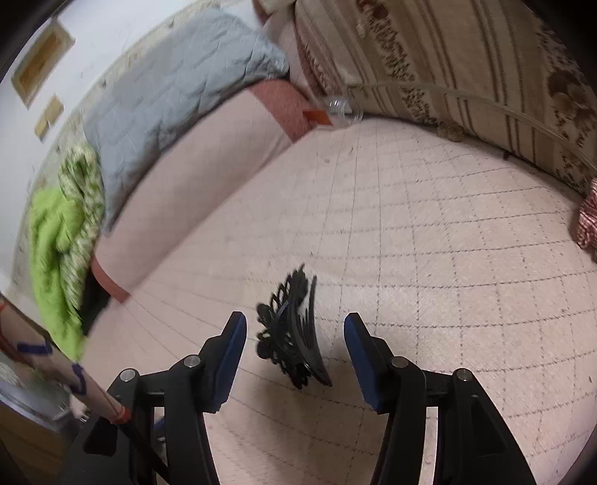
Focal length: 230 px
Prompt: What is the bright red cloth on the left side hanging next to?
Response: The cloth there is bright green, not red.

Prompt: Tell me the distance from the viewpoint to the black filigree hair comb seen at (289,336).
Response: 0.160 metres

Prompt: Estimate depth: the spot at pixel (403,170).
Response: 0.249 metres

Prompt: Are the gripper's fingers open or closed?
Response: Open

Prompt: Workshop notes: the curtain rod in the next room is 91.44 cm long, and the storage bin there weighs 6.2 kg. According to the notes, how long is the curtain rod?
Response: The curtain rod is 91.44 cm long.

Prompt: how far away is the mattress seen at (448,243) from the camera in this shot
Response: 0.170 metres

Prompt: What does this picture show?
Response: A gripper with two black fingers is poised over a dark, ornate object on a pale quilted surface, with cushions and a green cloth in the background.

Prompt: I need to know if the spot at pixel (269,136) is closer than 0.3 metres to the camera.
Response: nope

